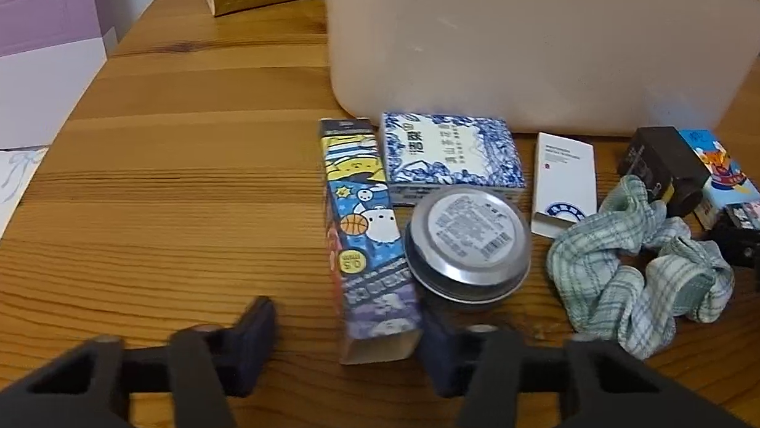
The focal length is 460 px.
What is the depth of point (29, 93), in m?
0.55
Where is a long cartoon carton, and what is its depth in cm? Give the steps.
Position in the image: (367, 240)
Opposite edges: (333, 243), (401, 236)
Span in the image = √((401 - 333)² + (243 - 236)²) = 68 px
Real span ≈ 2.4 cm
Distance = focal length × real span / span in the image = 460 × 2.4 / 68 = 16.2 cm
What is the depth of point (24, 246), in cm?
18.5
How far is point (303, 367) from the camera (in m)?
0.15
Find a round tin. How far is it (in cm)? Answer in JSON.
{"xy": [468, 242], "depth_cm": 16.7}
